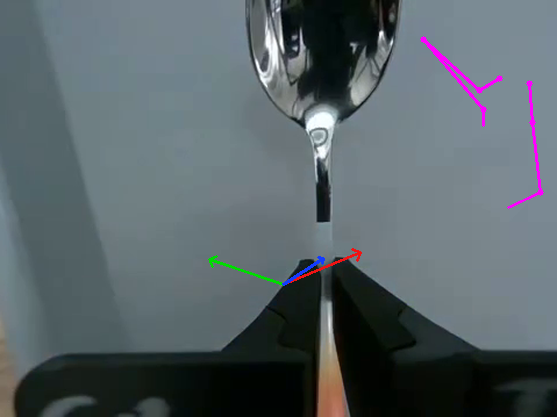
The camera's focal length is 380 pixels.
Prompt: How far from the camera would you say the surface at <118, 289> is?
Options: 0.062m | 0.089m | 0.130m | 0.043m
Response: 0.130m

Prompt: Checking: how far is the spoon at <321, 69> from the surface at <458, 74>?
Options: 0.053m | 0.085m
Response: 0.085m

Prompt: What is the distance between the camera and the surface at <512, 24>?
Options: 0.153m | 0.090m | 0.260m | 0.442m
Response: 0.153m

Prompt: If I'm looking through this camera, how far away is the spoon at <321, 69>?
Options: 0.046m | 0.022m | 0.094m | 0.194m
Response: 0.094m

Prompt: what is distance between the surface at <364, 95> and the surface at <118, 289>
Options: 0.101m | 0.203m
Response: 0.101m

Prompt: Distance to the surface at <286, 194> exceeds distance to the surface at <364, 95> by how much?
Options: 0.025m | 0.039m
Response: 0.039m

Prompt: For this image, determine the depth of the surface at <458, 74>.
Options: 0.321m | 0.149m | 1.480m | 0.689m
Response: 0.149m

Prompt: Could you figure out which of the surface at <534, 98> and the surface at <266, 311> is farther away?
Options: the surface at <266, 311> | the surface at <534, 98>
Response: the surface at <534, 98>

